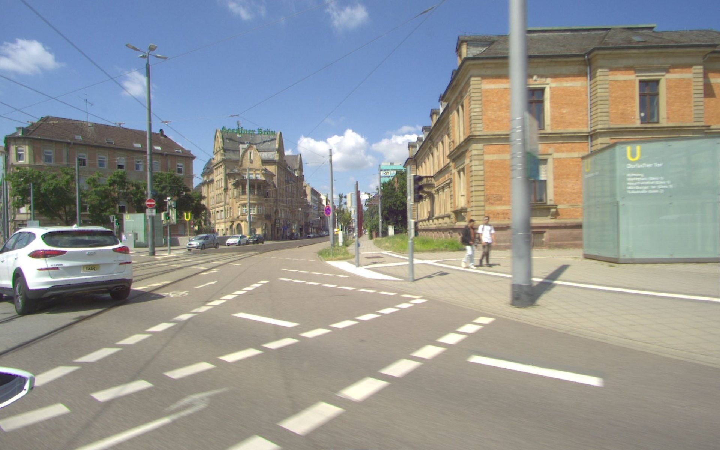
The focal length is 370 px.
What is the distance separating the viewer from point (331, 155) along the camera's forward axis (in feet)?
91.7

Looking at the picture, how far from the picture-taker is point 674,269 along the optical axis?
11574mm

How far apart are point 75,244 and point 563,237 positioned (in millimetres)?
22730

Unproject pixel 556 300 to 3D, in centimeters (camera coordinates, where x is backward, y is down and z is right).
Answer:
(-788, 142, 419)

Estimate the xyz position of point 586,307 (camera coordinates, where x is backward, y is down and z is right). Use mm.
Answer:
(-7141, 1416, 4382)

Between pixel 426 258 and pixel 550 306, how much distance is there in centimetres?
1040

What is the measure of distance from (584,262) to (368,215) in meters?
61.7

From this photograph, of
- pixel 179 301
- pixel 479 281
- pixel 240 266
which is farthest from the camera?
pixel 240 266

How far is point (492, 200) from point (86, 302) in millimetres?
19807

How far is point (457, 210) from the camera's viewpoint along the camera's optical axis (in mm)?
24645

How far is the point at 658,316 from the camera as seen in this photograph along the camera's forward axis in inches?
251

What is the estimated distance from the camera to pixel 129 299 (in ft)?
26.8

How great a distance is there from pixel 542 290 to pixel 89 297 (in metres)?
10.7

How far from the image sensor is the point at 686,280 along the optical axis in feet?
30.9

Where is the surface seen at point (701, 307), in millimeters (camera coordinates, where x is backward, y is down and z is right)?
(-6772, 1337, 6280)

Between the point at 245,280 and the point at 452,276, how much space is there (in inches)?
256

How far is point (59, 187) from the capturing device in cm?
4652

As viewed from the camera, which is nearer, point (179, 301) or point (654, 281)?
point (179, 301)

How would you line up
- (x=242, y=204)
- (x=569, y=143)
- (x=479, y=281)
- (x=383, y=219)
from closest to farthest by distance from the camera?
1. (x=479, y=281)
2. (x=569, y=143)
3. (x=383, y=219)
4. (x=242, y=204)

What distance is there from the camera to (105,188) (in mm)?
54267

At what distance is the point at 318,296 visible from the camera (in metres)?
8.88

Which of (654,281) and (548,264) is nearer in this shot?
(654,281)
